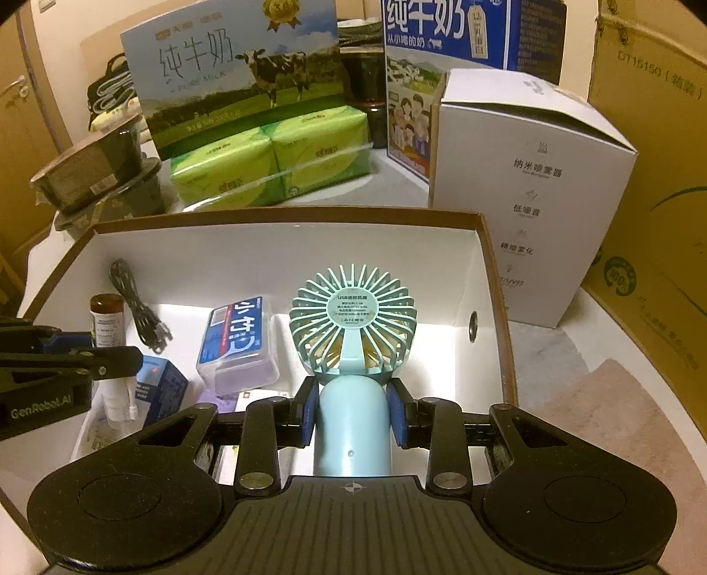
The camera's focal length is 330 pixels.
For this image, determine the depth of the teal handheld fan at (353, 321). Answer in inches.

5.5 inches

Which object has the greater depth, the white box at (530, 198) or the small blue carton at (160, 389)?

the small blue carton

Depth reading at the spot at pixel (229, 91)? Answer in inches.

13.3 inches

what is distance of the spot at pixel (162, 542) to the camera
Answer in inches.

1.4 inches

